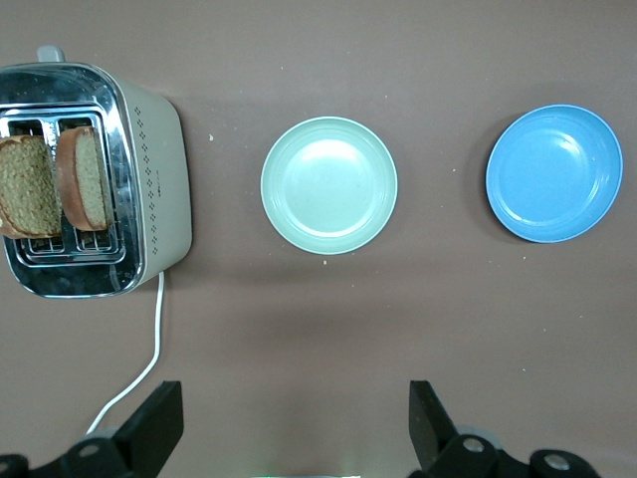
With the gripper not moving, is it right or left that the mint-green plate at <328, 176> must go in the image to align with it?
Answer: Left.
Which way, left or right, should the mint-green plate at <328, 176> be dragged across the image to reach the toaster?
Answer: Left.
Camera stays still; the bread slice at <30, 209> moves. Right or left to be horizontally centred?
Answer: Right.
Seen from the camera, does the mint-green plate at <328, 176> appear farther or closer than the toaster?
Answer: Farther.
